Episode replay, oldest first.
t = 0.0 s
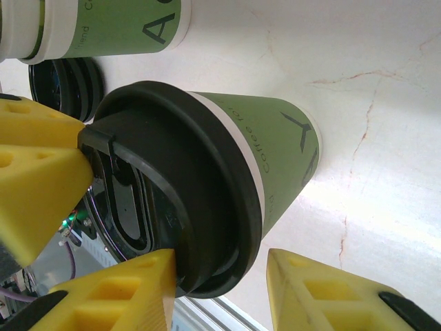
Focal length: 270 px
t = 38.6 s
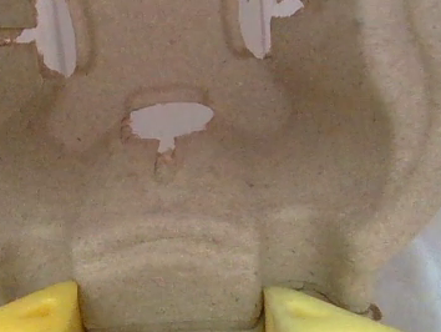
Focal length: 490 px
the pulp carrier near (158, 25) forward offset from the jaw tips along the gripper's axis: 4.7 centimeters
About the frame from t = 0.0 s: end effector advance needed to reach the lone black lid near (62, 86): 20.5 centimeters
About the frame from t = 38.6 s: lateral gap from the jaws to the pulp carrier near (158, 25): 0.4 centimeters to the left
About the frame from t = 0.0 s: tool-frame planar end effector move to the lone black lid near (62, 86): 16.0 centimeters to the left, 2.2 centimeters up
